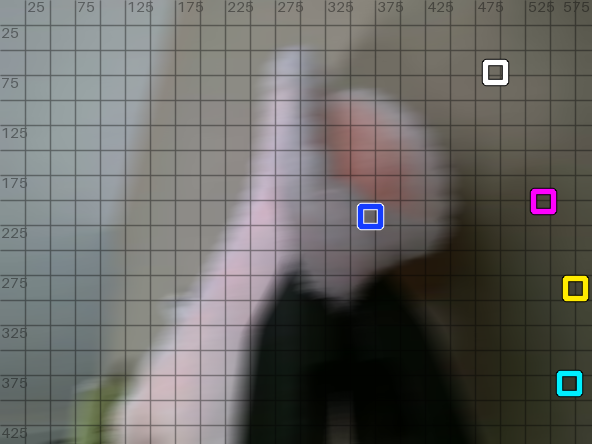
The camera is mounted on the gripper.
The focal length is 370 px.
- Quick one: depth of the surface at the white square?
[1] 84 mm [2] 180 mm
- 1
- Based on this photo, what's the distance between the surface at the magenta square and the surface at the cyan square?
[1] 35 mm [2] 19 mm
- 1
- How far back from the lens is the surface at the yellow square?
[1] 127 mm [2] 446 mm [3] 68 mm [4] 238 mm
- 3
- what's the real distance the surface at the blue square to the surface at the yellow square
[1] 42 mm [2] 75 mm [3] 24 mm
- 1
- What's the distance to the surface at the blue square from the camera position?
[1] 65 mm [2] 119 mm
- 1
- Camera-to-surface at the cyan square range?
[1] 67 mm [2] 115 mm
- 1
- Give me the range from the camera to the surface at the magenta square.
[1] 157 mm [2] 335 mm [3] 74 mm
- 3
